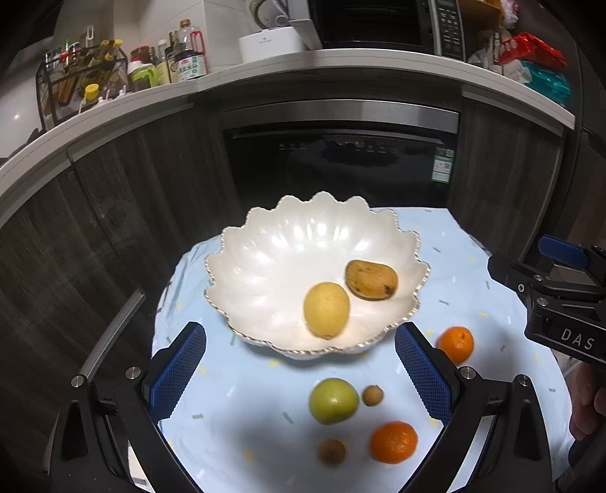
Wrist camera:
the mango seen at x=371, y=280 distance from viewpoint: 27.9 cm.
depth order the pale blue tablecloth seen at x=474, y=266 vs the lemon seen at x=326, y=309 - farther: The pale blue tablecloth.
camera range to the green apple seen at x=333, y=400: 17.7 cm.
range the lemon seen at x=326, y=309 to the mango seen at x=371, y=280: 7.7 cm.
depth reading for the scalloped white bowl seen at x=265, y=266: 35.6 cm.
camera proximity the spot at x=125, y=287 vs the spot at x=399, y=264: The spot at x=399, y=264.
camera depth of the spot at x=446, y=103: 33.0 cm.
